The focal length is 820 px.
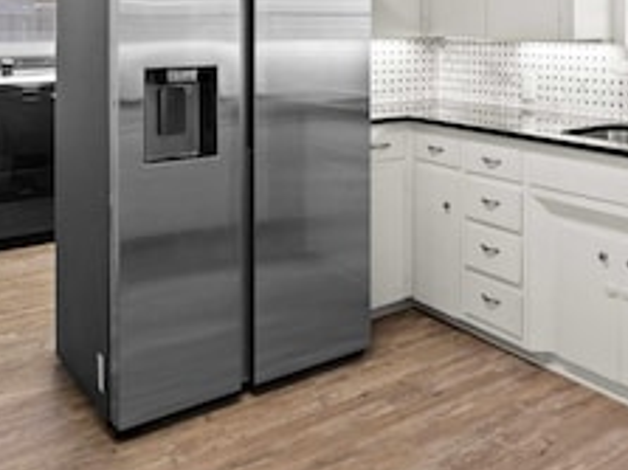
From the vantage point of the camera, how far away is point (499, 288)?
3.55 metres

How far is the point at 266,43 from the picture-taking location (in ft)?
10.0

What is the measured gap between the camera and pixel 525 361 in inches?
137

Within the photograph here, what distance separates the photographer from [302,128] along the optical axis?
321 centimetres

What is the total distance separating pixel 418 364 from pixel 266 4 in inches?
63.6

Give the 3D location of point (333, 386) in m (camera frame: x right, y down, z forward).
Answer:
(0.09, 0.58, 3.34)

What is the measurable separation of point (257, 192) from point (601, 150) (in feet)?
4.27

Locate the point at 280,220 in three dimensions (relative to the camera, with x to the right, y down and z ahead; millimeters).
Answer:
(-121, -68, 3233)

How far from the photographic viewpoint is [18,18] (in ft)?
19.8

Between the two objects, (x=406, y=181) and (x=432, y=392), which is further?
(x=406, y=181)

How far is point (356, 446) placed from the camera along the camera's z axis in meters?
2.88

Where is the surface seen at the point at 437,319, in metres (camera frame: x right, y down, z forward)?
(0.61, 0.39, 4.01)

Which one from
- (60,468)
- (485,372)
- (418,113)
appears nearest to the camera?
(60,468)

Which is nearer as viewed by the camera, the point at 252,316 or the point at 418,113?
the point at 252,316

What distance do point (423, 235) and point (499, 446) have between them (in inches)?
52.4

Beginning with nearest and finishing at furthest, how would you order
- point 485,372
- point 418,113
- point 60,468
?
point 60,468, point 485,372, point 418,113

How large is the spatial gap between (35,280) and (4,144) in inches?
40.6

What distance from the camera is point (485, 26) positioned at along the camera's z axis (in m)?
3.83

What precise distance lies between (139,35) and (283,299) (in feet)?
3.83

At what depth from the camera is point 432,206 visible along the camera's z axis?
3.87 meters

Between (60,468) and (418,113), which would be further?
(418,113)

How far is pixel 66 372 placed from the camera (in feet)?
11.7

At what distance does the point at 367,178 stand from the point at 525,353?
99 cm
